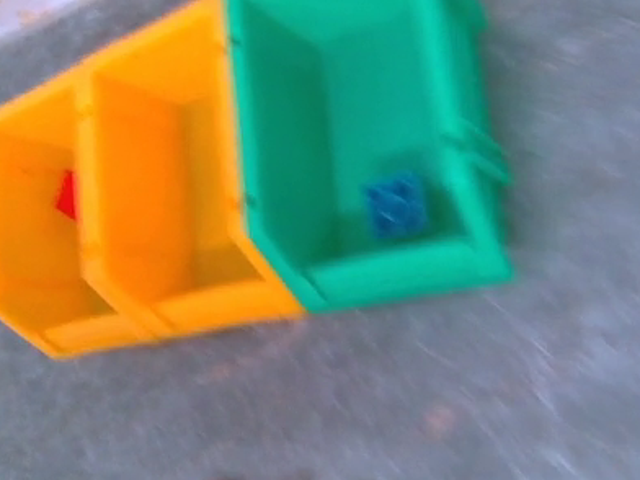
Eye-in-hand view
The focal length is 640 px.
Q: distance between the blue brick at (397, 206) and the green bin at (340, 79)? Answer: approximately 102 mm
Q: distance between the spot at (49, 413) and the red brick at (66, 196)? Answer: approximately 186 mm
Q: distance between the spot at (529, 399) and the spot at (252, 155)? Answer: approximately 190 mm
